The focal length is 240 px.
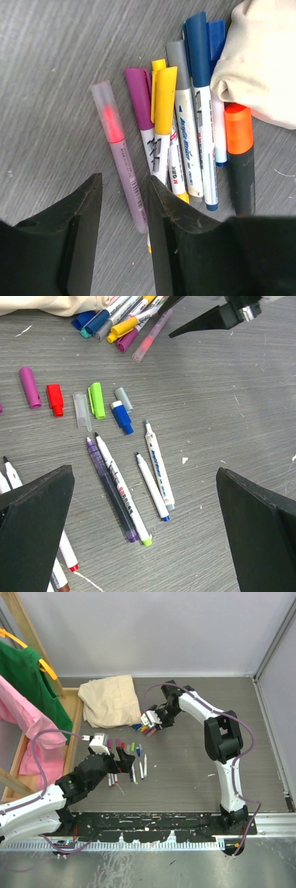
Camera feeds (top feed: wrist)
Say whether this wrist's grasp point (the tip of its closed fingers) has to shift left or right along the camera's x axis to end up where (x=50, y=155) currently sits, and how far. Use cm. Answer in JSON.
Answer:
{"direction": "left", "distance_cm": 4.9}

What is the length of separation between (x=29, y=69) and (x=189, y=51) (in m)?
0.097

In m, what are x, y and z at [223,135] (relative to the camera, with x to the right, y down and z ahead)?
(0.055, -0.009, 0.181)

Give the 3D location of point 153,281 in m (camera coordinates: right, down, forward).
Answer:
(0.002, 0.050, 0.089)

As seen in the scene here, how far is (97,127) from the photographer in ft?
0.529

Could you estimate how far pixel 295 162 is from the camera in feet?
0.777

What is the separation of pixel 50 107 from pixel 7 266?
0.128 meters

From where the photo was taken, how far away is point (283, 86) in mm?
141

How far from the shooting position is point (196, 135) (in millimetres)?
176

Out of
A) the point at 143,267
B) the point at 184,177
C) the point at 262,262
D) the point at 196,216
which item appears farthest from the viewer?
the point at 143,267

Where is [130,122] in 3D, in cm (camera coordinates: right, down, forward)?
(-1.3, -1.8, 16.8)

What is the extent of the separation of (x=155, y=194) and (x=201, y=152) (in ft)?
0.265

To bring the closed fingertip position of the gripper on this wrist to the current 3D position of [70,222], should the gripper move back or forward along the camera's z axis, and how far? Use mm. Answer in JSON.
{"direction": "back", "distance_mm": 75}

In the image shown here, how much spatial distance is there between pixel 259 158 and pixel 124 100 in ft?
0.438

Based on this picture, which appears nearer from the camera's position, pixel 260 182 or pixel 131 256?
pixel 131 256

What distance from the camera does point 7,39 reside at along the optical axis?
128 mm

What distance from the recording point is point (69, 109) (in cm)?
15.1

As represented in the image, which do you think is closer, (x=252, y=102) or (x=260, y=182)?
(x=252, y=102)

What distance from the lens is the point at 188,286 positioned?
0.054 m

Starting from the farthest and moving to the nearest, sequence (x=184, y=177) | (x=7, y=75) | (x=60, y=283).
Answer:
(x=184, y=177)
(x=7, y=75)
(x=60, y=283)

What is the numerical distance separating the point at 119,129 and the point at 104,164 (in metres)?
0.031

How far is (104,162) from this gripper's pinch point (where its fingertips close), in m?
0.029

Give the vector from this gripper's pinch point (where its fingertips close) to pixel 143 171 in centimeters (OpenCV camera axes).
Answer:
(1.2, -0.2, 3.6)

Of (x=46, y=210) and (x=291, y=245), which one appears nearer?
(x=291, y=245)

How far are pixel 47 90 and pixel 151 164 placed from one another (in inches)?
3.38

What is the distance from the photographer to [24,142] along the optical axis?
0.148 metres

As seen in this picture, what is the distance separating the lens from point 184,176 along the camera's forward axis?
0.640 feet
